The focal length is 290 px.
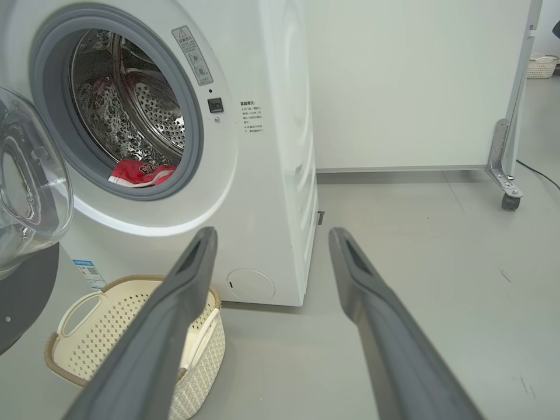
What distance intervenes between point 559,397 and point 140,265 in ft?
2.761

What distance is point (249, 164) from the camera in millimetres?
475

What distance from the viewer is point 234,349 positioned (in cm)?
59.6

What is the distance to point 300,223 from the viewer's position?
1.976 ft

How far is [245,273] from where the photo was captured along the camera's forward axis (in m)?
0.615

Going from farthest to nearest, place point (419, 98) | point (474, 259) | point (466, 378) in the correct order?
1. point (419, 98)
2. point (474, 259)
3. point (466, 378)

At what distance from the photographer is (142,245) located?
0.618 meters

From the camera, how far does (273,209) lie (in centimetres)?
51.5

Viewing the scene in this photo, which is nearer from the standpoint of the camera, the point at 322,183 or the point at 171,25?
the point at 171,25

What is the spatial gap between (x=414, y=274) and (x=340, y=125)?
561 millimetres

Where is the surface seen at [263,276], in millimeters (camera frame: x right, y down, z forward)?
(-36, 144, 613)

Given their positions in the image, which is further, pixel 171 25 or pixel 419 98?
pixel 419 98

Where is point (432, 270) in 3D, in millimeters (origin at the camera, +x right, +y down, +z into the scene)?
(386, 154, 745)

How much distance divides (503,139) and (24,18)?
1249 millimetres

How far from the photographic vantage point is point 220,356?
532 millimetres

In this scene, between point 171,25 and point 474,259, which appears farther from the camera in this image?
point 474,259

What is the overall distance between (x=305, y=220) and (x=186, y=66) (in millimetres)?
413

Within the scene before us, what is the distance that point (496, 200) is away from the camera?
98.8 centimetres

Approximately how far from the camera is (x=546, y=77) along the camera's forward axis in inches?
91.99

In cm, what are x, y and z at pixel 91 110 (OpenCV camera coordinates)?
(-40.6, -21.5, 60.6)

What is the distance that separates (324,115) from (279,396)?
0.861m

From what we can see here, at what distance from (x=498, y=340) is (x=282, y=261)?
0.449 metres

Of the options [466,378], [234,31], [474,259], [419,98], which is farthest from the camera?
[419,98]
